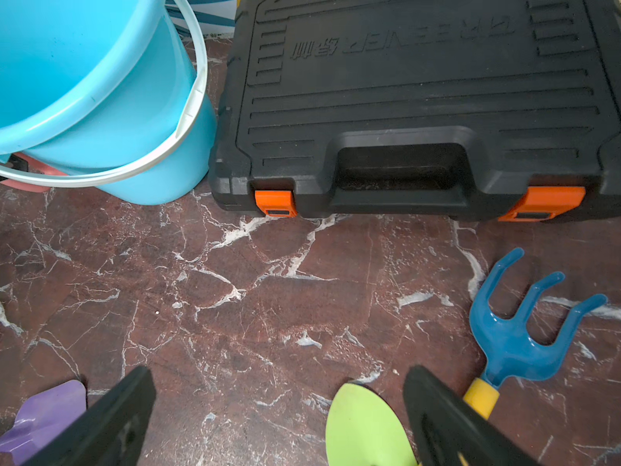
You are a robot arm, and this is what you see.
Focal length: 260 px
distance from fingertips to the black case at (x=428, y=102) in mm? around 247 mm
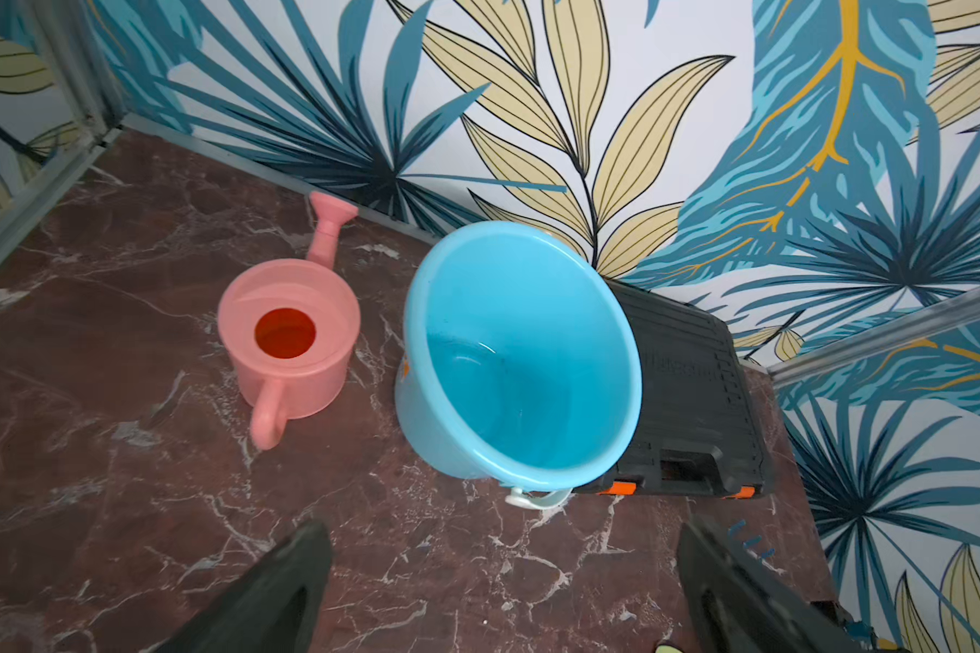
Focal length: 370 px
distance from fingertips to the pink watering can in mm? around 262 mm
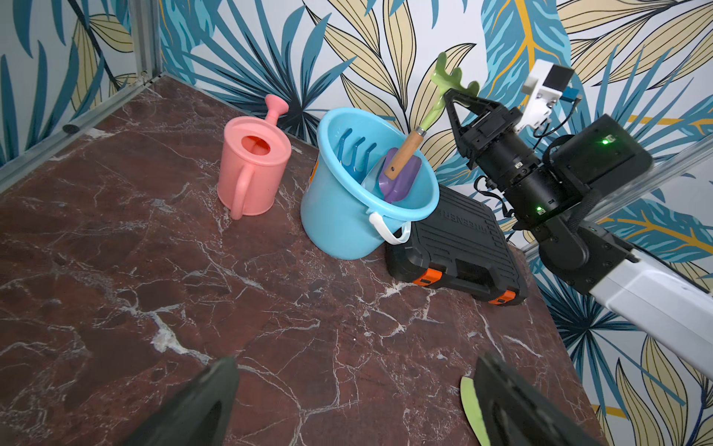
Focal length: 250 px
distance from fingertips to the purple scoop at (x=401, y=177) in mm? around 392 mm
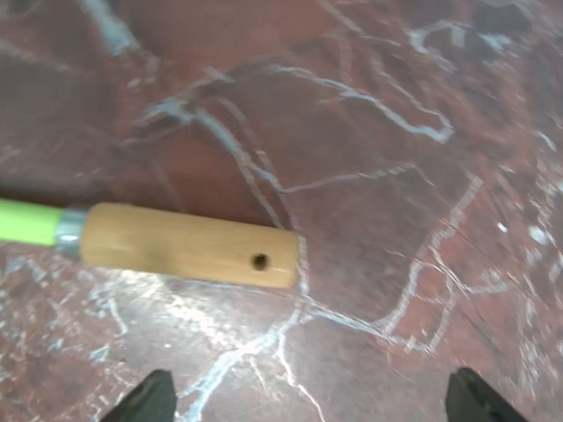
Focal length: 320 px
distance from fingertips to the green hoe at (x=130, y=237) in mm? around 78 mm
